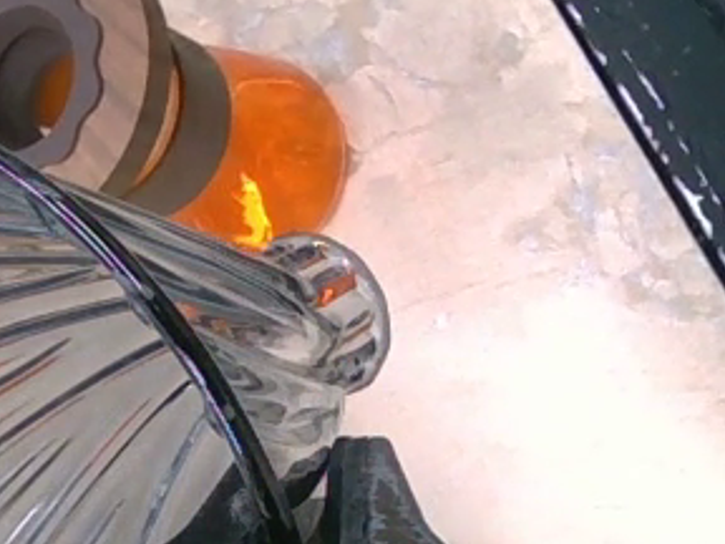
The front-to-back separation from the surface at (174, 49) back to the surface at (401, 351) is 7.7 cm.
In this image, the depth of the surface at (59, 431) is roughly 17.4 cm.
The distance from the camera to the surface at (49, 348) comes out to 17.0 cm.
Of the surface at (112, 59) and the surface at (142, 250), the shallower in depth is the surface at (142, 250).
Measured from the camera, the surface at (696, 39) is 38.5 cm away.
